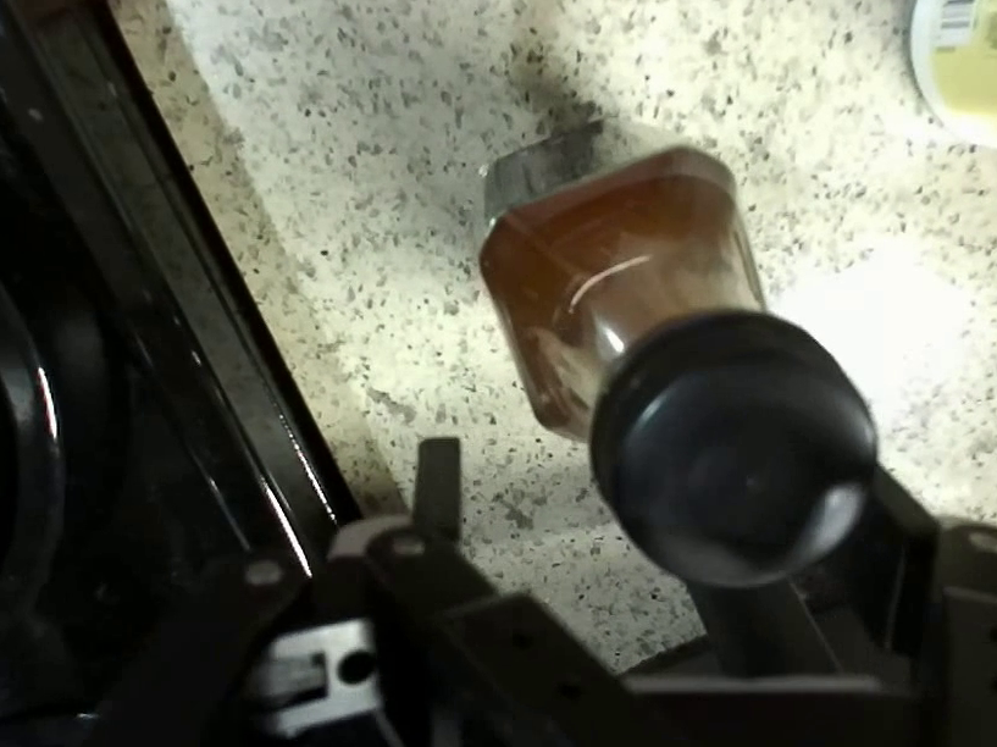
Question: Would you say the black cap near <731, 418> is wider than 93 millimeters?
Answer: Nope

